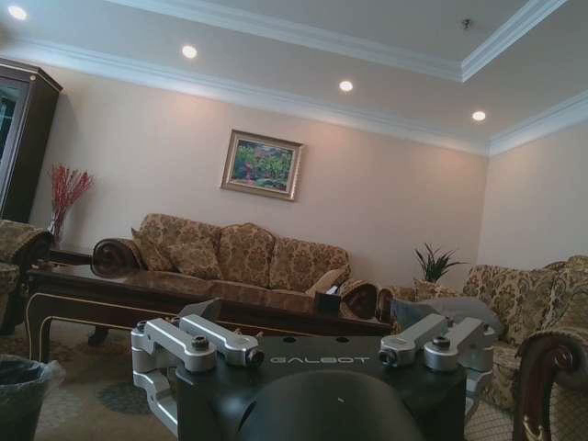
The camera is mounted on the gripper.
Query: Estimate how far from the lens the surface at (550,160) is.
a. 1.6 metres
b. 3.4 metres
c. 15.7 metres
d. 7.3 metres
Result: b
Query: For the surface at (455,66) and the surface at (397,211), which is farther from the camera?
a. the surface at (455,66)
b. the surface at (397,211)
Result: b
Query: What's the depth of the surface at (377,236) in this frame?
a. 4.0 metres
b. 2.1 metres
Result: a
Query: Compute the depth of the surface at (244,45) in camera coordinates.
a. 0.9 metres
b. 2.1 metres
c. 1.4 metres
d. 3.2 metres
Result: d
Query: What's the range from the camera to the surface at (129,135)?
a. 2.5 metres
b. 3.8 metres
Result: b
Query: What's the depth to the surface at (571,197)?
a. 0.8 metres
b. 5.8 metres
c. 1.6 metres
d. 3.0 metres
Result: d
